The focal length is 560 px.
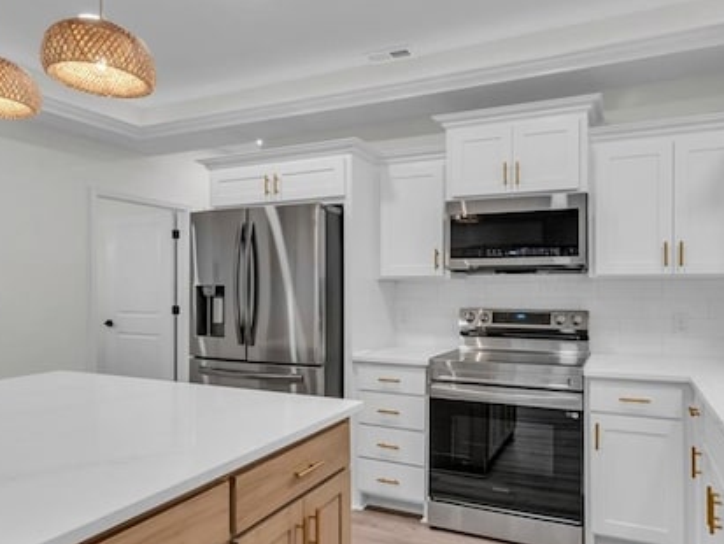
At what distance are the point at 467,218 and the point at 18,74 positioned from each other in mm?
2196

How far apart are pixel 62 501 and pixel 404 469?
238 centimetres

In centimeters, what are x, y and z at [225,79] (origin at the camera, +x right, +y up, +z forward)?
(-95, 133, 404)

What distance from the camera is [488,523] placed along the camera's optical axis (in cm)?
285

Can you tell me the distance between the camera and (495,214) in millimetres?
3149

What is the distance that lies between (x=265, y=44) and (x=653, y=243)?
2.48 meters

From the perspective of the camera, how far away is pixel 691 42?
2.74m

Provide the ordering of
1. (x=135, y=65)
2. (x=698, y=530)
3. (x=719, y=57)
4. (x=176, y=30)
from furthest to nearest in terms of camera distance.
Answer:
(x=176, y=30) → (x=719, y=57) → (x=698, y=530) → (x=135, y=65)

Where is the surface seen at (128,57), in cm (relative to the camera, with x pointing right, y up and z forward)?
(-64, 59, 161)

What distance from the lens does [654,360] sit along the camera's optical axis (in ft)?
9.58

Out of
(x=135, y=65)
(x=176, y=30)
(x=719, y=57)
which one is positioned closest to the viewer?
(x=135, y=65)

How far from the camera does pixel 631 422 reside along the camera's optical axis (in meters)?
2.59

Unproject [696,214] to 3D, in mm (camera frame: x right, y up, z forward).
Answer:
(1688, 284, 2797)

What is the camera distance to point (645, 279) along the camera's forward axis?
3119 mm

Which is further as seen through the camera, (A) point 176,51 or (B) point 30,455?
(A) point 176,51

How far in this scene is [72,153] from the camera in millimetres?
4329

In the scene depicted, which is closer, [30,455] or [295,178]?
[30,455]

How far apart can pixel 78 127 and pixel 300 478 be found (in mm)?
3576

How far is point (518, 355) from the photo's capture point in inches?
130

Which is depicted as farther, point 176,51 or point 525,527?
point 176,51

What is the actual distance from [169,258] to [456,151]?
3.27 m

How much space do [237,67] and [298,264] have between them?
147 cm

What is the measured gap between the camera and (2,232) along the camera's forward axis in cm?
387
